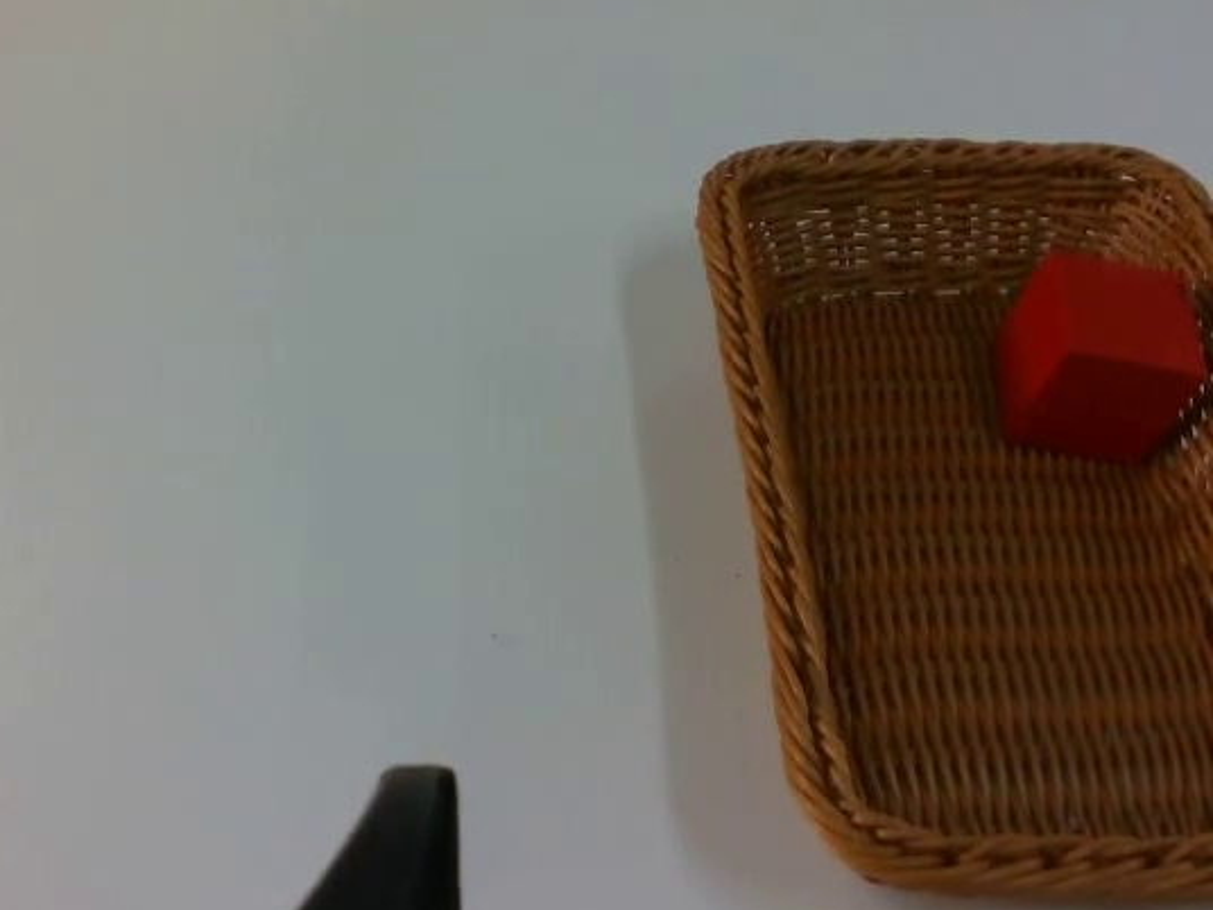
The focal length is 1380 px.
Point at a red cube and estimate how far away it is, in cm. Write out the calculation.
Position in the image: (1100, 349)
Opposite edges: (1083, 457), (1120, 263)
Span in the image = sqrt((1120 - 1083)^2 + (457 - 263)^2) = 197 px
True span ≈ 6.7 cm
Distance = focal length * true span / span in the image = 1380 * 6.7 / 197 = 46.9 cm
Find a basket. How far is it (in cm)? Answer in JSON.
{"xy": [990, 605], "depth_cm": 45.2}
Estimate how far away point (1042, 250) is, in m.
0.539
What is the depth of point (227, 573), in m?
0.477
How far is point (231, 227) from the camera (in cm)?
59.1
